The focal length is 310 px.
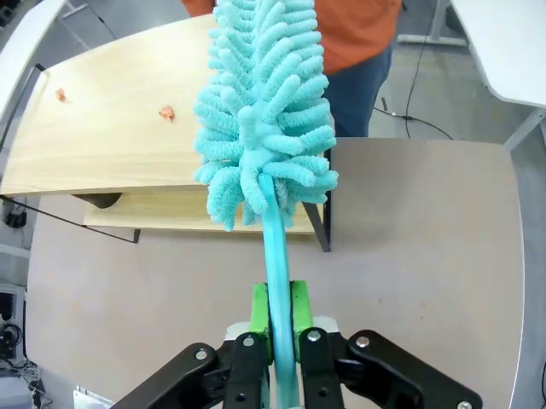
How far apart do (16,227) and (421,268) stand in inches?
94.15

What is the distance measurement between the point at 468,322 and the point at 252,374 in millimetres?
474

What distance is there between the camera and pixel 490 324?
0.392 m

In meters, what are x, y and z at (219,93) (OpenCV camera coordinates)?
(-0.022, -0.057, 0.137)

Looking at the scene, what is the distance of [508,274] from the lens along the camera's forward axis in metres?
0.402

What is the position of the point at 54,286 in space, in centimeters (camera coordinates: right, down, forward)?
(-52.4, 18.0, 62.4)

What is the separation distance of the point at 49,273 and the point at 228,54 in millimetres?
762

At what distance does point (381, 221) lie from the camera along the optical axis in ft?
1.630

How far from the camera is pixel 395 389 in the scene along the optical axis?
86 mm

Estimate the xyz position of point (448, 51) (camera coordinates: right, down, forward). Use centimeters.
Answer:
(102.8, -92.3, 138.2)

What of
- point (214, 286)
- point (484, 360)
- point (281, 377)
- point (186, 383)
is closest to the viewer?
point (186, 383)

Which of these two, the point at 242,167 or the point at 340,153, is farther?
the point at 340,153

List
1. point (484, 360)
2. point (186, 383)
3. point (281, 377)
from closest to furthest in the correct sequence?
point (186, 383) < point (281, 377) < point (484, 360)

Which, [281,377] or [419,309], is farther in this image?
[419,309]

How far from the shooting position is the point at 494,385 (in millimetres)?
357

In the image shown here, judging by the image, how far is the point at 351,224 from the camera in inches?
20.09

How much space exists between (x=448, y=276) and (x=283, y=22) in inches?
18.10

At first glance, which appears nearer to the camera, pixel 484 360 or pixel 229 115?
pixel 229 115

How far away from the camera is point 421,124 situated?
1347mm

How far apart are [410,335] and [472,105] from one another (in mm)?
1393

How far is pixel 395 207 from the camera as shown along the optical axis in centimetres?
49.6

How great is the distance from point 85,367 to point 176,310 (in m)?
0.283

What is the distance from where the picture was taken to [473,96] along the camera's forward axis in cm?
128.4
